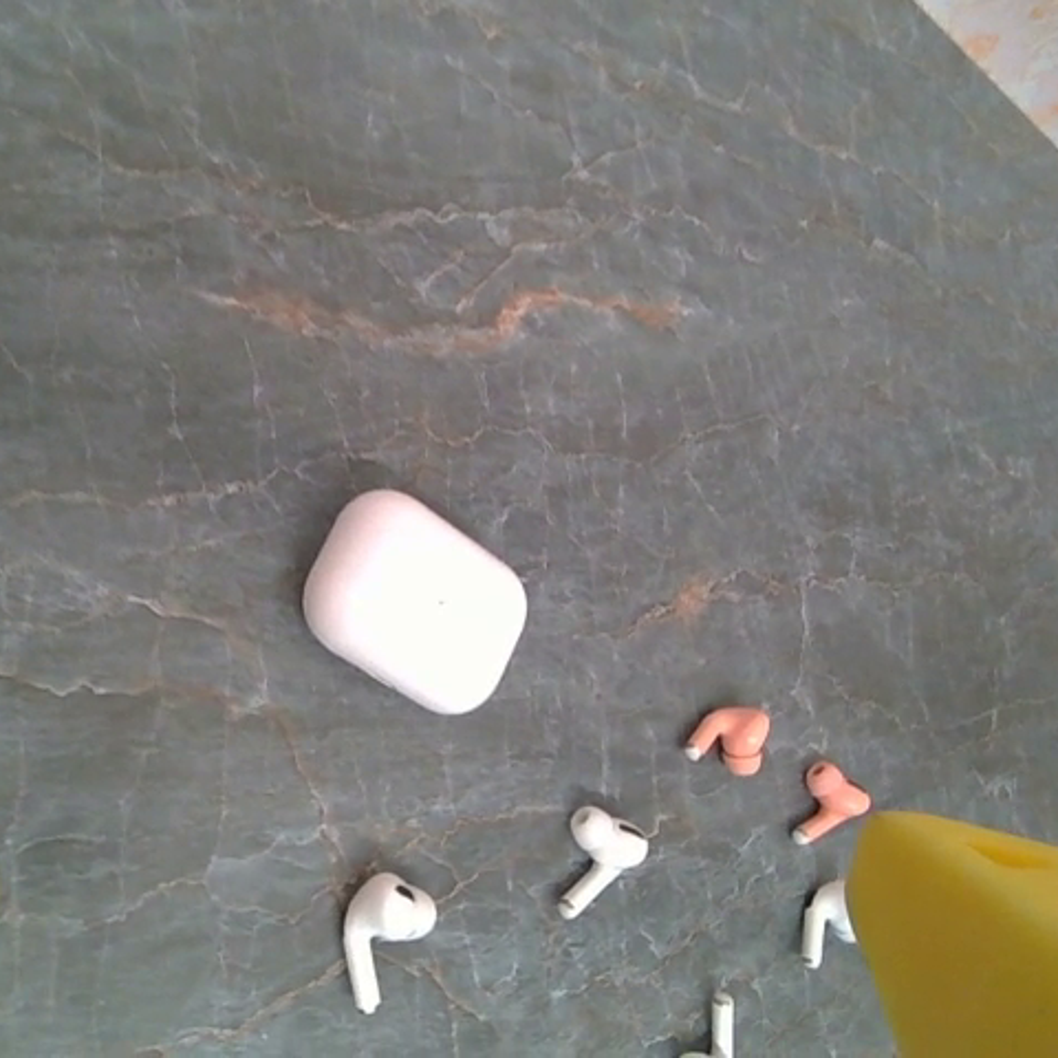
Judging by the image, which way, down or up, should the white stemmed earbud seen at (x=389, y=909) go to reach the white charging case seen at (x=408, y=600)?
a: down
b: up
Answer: b: up
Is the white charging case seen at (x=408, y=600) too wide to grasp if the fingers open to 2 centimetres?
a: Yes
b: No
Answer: a: Yes
